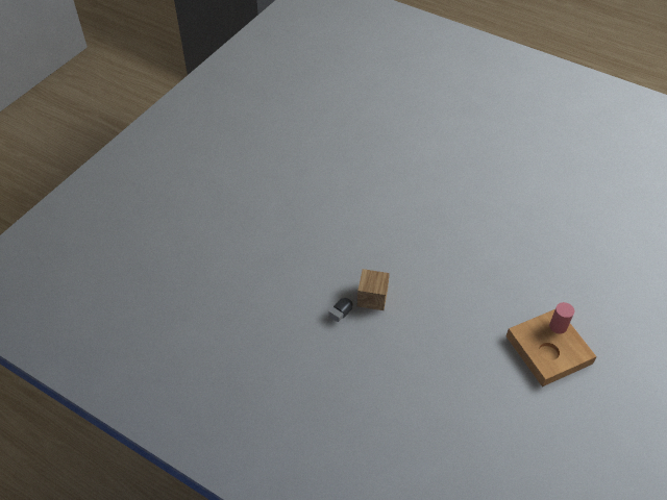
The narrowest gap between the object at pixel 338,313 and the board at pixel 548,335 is 20.3 centimetres.
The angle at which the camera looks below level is 51°.
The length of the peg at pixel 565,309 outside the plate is 3.7 centimetres.
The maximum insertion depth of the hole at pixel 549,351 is 0.8 centimetres.
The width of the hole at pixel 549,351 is 2.6 centimetres.
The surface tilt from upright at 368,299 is 0°.
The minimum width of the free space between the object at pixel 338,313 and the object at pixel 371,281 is 0.6 centimetres.
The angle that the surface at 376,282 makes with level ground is 0°.
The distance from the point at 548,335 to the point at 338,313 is 27.1 centimetres.
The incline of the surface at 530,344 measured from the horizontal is 0°.
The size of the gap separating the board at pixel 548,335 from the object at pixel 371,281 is 16.2 centimetres.
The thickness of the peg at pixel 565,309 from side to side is 2.3 centimetres.
